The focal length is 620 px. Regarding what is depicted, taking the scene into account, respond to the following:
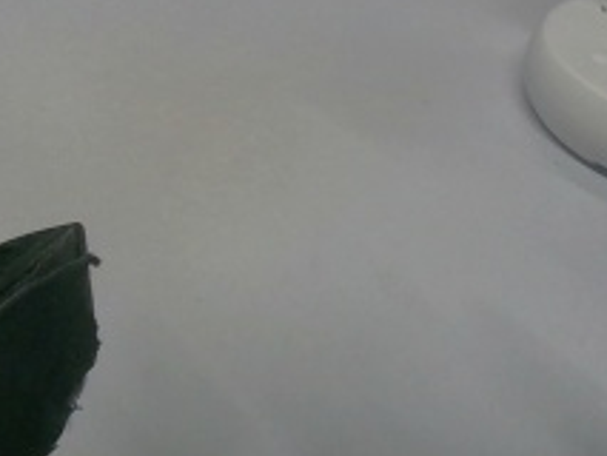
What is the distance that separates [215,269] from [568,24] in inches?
6.84

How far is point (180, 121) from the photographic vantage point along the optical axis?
0.236 meters

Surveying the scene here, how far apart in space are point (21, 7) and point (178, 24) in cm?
7.6

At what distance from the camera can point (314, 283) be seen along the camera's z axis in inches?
7.12

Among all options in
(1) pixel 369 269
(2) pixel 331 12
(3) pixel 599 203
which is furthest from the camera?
(2) pixel 331 12

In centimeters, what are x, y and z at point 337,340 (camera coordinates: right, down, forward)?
(0.9, 3.0, 16.7)

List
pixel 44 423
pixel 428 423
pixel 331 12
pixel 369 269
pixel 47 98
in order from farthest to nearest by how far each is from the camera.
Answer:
pixel 331 12 → pixel 47 98 → pixel 369 269 → pixel 428 423 → pixel 44 423

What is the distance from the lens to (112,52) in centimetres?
27.0

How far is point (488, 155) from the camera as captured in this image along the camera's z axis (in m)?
0.227

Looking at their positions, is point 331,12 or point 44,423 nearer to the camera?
point 44,423

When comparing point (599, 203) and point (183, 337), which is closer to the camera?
point (183, 337)

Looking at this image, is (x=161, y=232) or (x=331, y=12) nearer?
(x=161, y=232)

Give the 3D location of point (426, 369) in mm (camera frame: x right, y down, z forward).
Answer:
(32, 37, 161)

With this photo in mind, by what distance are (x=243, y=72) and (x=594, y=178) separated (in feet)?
0.477

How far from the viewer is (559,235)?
198mm

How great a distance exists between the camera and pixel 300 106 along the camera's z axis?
0.804 ft

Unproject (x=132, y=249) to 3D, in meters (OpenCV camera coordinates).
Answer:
(-0.051, 0.006, 0.188)

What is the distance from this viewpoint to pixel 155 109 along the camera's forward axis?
0.240 meters

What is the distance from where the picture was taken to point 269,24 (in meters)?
0.294

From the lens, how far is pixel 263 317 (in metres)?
0.171

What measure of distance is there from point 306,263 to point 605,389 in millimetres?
88

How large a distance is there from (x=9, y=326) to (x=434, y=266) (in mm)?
138

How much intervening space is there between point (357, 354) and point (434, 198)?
0.070 metres
